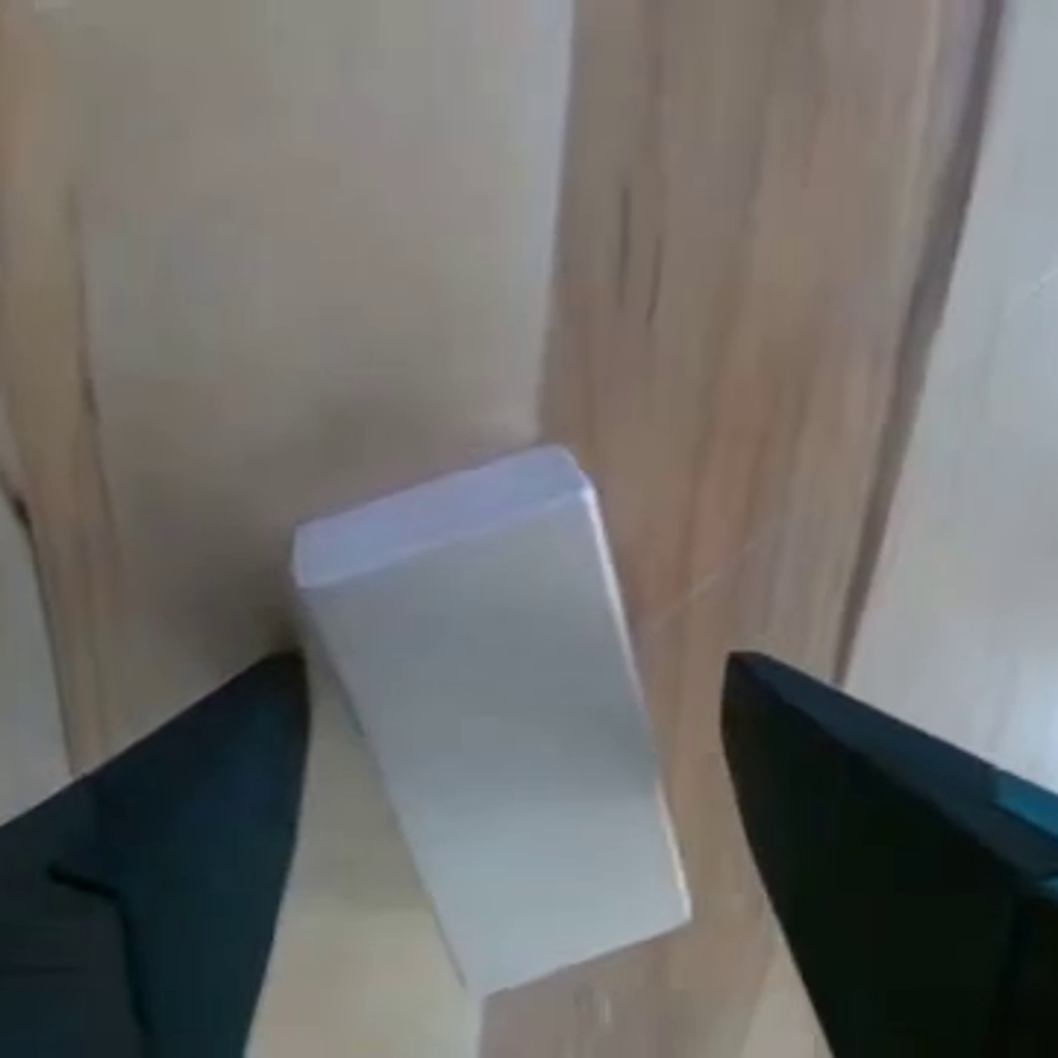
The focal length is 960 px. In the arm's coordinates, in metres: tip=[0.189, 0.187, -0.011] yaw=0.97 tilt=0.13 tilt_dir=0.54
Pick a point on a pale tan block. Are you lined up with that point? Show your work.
Pale tan block: at (495, 721)
Where the gripper would land: (521, 693)
Gap right in the picture ≈ -0.005 m
Gap up in the picture ≈ 0.002 m
Picture right, in the arm's axes = (cos(yaw), sin(yaw)) = (cos(0.97), sin(0.97)) = (0.565, 0.825)
Picture up, in the arm's axes = (-sin(yaw), cos(yaw)) = (-0.825, 0.565)
Move = gap right * picture right + gap up * picture up = -0.005 * (0.565, 0.825) + 0.002 * (-0.825, 0.565) = (-0.004, -0.003) m
Goal = tip + move = (0.189, 0.187) + (-0.004, -0.003) = (0.185, 0.184) m
Length of the move = sqrt((-0.004)^2 + (-0.003)^2) = 0.005 m
Lined up (within 0.02 m)? 0.005 < 0.02, so yes
